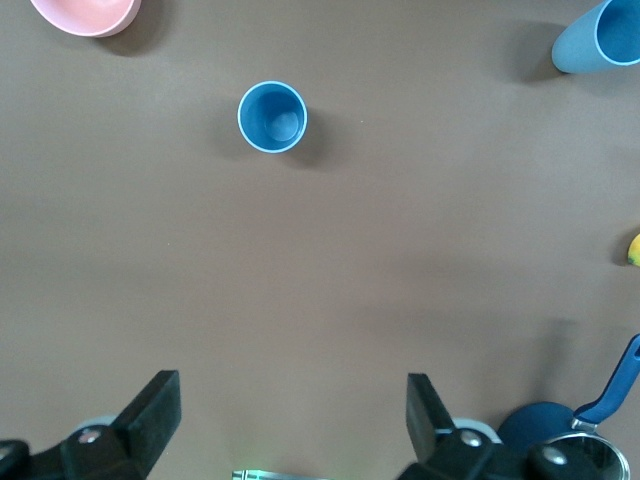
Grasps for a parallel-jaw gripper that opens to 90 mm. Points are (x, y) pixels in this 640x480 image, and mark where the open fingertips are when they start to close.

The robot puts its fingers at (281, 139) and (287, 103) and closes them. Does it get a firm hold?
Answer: No

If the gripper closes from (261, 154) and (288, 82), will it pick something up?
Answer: Yes

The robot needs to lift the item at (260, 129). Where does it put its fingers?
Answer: [[258, 152], [293, 84]]

